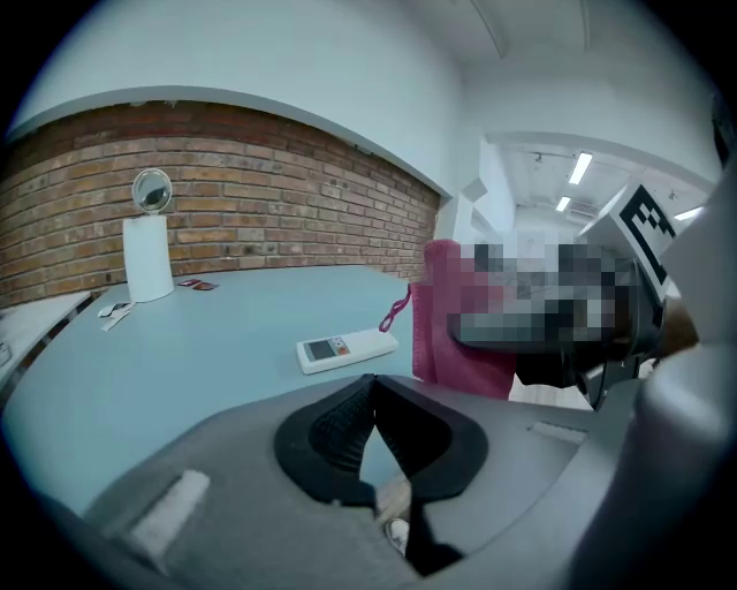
the pink cloth near <460, 370> vs the white remote control near <344, 347> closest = the pink cloth
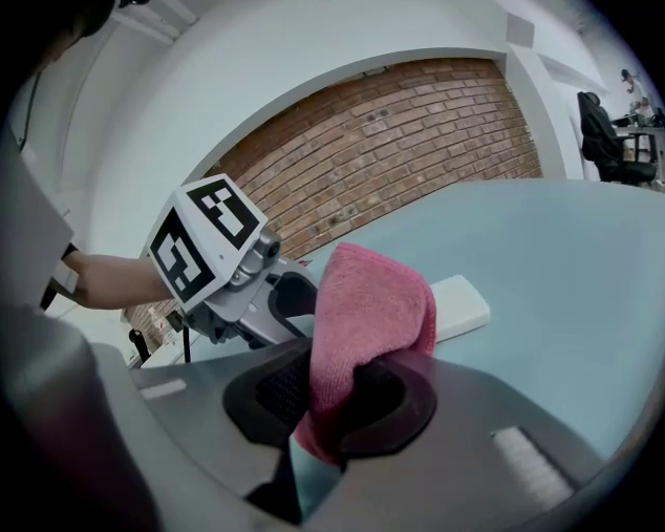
the surface at <379, 181> vs the cloth near <369, 307> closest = the cloth near <369, 307>
